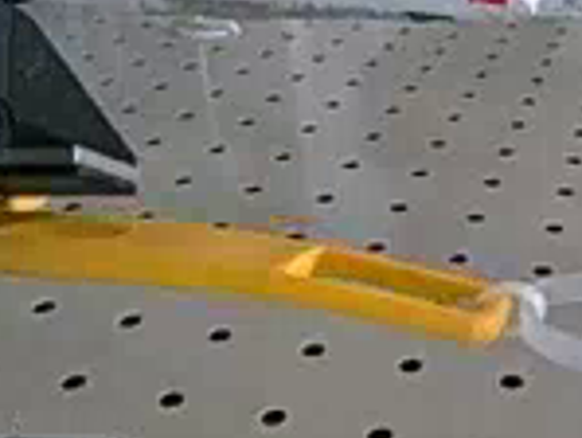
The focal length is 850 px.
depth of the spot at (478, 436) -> 20.9 cm
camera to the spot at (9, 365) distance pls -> 25.6 cm
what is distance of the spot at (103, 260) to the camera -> 13.0 cm
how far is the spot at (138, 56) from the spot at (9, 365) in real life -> 26.2 cm
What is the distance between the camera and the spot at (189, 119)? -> 40.6 cm
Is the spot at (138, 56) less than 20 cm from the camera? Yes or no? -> no
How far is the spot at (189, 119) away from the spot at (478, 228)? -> 16.0 cm
